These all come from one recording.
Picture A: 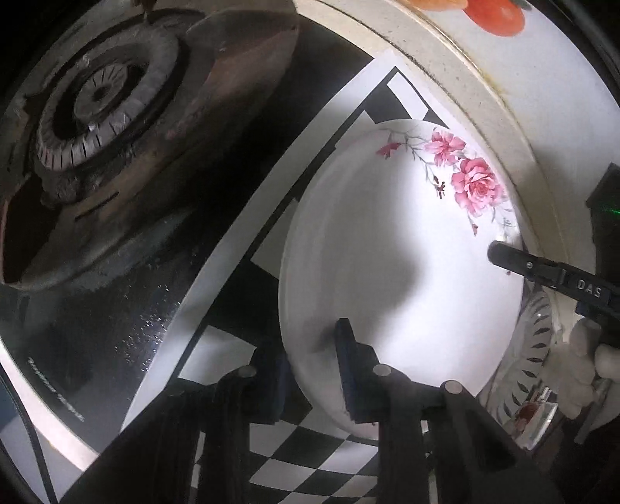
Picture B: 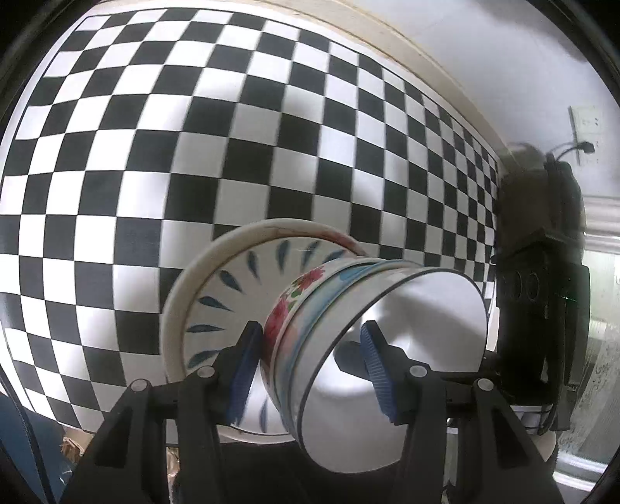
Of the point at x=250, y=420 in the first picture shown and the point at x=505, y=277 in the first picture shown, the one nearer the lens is the point at x=250, y=420 in the first picture shown.
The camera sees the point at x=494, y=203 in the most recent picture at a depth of 40 cm.
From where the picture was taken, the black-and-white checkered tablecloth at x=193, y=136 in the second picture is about 16 cm away.
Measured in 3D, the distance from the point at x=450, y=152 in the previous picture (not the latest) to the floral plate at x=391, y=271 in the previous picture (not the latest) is 11 cm.
